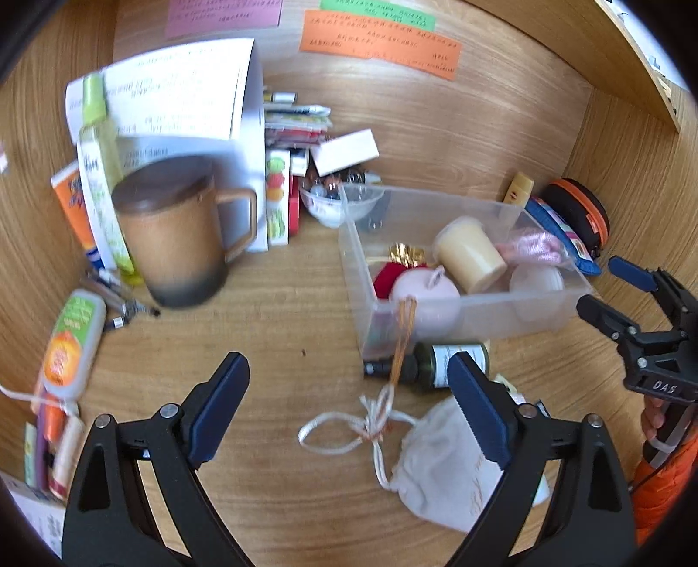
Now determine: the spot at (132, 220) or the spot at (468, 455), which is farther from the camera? the spot at (132, 220)
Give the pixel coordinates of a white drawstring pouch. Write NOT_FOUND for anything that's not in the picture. (446, 471)
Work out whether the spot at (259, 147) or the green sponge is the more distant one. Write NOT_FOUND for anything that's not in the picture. NOT_FOUND
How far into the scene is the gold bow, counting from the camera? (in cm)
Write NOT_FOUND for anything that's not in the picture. 26.2 cm
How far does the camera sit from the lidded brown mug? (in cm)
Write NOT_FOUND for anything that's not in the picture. 16.4 cm
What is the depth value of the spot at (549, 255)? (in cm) 21.7 cm
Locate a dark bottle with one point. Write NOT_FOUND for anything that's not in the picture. (436, 362)
